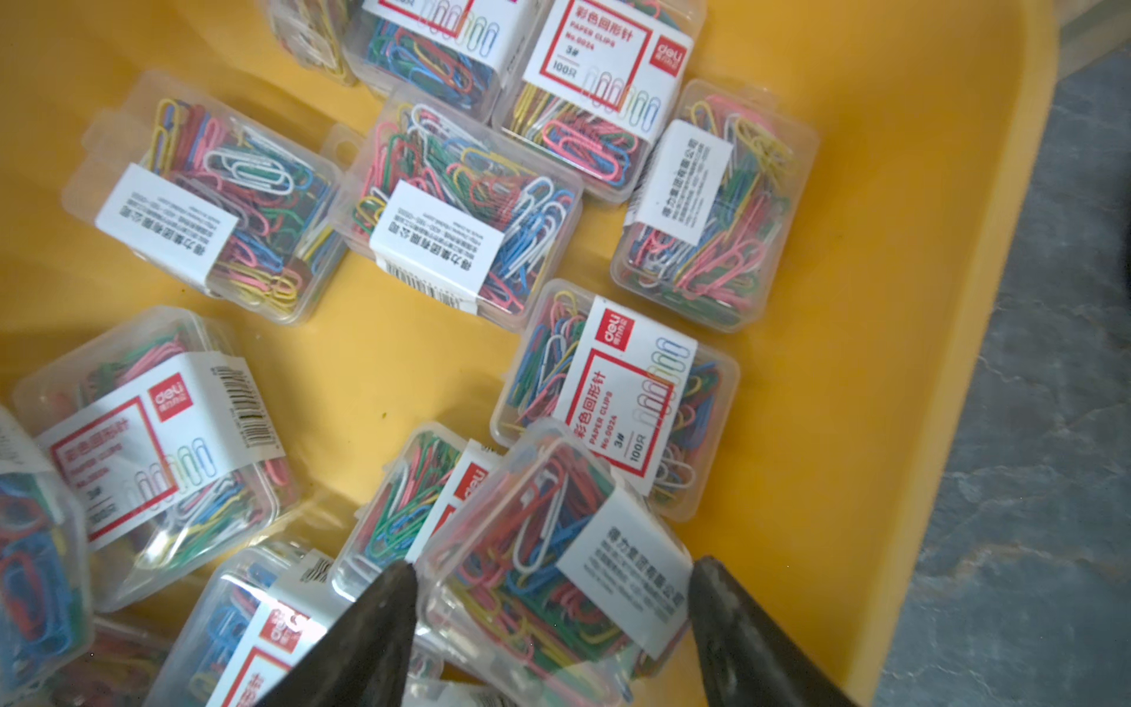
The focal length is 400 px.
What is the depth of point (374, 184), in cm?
12.3
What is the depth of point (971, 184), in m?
0.089
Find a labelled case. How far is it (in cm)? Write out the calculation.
Location: (237, 170)
Edges: (171, 274), (253, 121)
Apparent size = √((253 - 171)² + (274 - 121)²) = 174 px
Physical size ≈ 5.1 cm
Depth = focal length × physical size / apparent size = 400 × 5.1 / 174 = 11.7 cm
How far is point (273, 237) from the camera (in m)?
0.121
